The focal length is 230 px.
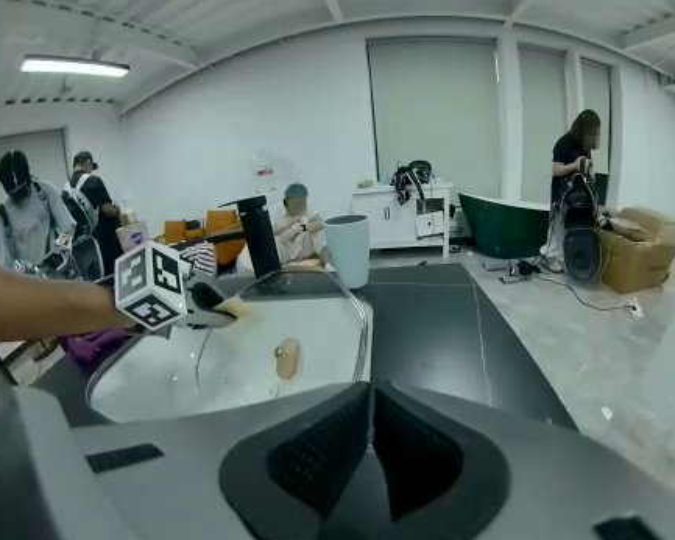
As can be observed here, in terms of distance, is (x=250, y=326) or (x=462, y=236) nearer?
(x=250, y=326)

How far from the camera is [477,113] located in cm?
219.2

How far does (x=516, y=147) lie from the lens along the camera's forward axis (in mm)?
2100

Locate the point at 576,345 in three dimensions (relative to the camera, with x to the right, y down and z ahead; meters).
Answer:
(1.397, 0.470, 0.943)

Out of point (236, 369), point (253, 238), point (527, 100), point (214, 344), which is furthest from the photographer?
point (527, 100)

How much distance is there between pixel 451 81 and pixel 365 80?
1021mm

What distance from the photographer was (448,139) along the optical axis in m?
2.41

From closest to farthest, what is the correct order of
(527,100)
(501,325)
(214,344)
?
1. (501,325)
2. (214,344)
3. (527,100)

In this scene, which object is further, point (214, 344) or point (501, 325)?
point (214, 344)

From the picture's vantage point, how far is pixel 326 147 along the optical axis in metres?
2.68

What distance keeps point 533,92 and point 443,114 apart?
1.25m

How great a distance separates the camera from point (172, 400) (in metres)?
0.26

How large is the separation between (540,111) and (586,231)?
1.88 metres

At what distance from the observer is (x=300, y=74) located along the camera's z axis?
2.38 metres

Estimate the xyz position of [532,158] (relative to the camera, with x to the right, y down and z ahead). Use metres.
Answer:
(2.381, -1.422, 2.164)

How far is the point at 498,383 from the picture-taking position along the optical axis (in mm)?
191

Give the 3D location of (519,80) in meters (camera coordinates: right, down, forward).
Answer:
(2.012, -2.235, 1.765)

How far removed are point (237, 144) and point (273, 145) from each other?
534 millimetres

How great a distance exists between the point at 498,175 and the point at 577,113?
142.8 cm

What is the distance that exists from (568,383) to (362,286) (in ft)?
4.17

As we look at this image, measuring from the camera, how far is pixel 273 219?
2.17m

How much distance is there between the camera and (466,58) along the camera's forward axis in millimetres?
1948
